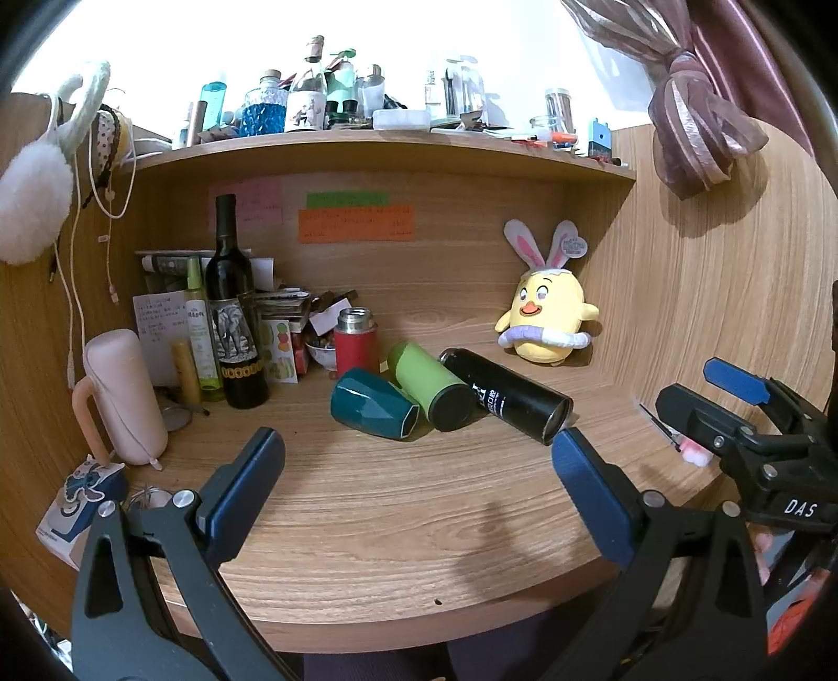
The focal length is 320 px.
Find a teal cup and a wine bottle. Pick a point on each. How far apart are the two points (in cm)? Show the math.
Teal cup: at (371, 404), depth ≈ 34.9 cm
Wine bottle: at (231, 309), depth ≈ 35.2 cm
Offset across the image ≈ 21.2 cm
Depth offset = 35.2 - 34.9 = 0.3 cm
Straight-line distance = √(offset across the image² + depth offset²) = √(21.2² + 0.3²) = 21.2 cm
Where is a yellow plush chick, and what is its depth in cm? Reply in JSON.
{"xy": [547, 321], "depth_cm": 51.0}
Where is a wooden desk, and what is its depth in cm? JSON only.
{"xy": [398, 514], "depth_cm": 25.9}
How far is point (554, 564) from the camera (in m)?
0.20
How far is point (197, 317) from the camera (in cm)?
36.7
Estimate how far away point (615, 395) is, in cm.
45.5
